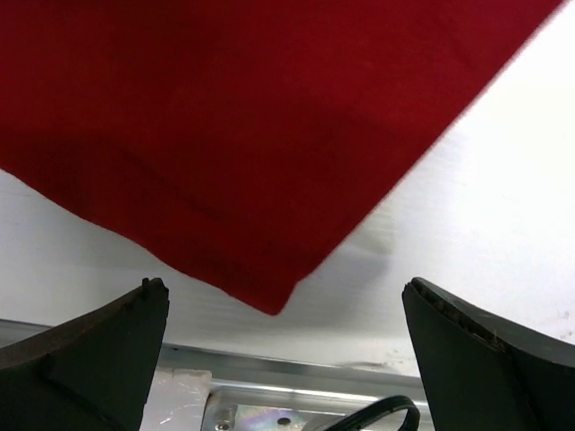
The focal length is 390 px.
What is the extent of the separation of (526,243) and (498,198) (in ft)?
0.090

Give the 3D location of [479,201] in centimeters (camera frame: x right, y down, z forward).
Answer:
(7.3, -0.5, 15.0)

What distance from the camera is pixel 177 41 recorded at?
0.384 feet

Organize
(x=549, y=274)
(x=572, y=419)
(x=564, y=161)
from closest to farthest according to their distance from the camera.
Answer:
(x=572, y=419) → (x=564, y=161) → (x=549, y=274)

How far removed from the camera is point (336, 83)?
0.125 metres

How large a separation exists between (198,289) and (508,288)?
5.30 inches

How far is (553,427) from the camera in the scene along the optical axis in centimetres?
6.5

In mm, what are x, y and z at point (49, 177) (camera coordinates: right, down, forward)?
(-80, -13, 133)

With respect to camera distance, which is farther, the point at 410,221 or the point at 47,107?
the point at 410,221

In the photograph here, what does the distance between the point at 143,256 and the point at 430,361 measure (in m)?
0.110

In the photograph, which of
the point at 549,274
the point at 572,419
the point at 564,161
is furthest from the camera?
the point at 549,274

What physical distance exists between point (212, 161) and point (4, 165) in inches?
2.71

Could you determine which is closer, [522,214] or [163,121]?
[163,121]

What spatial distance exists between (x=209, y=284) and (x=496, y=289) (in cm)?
12.4

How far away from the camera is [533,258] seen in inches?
6.50

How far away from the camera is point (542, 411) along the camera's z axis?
0.068 metres

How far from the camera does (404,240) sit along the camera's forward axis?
156 millimetres

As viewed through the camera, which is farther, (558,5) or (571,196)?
(571,196)

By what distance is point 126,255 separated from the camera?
154 millimetres

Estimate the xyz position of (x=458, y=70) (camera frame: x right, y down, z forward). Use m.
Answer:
(0.054, -0.046, 0.125)

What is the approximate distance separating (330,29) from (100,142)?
81 mm

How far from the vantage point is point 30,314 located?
0.539 ft

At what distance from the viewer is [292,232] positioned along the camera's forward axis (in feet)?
0.484
